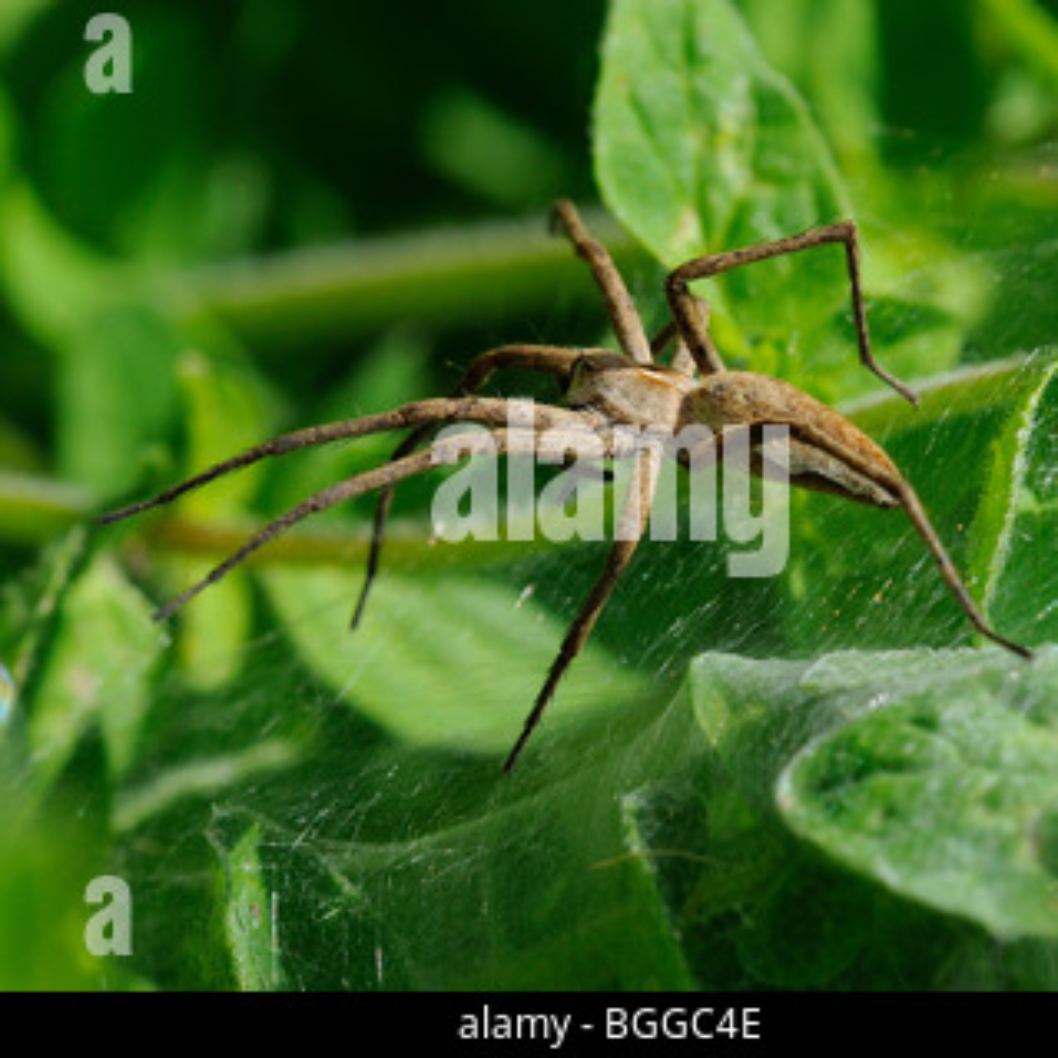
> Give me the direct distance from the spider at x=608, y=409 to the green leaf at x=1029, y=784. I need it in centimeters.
Roughly 3.3cm in a straight line.
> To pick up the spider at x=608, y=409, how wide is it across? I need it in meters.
0.025m, roughly.
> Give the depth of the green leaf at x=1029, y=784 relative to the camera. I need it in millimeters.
87mm.
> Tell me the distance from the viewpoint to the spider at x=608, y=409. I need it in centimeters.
Maybe 11.3cm.
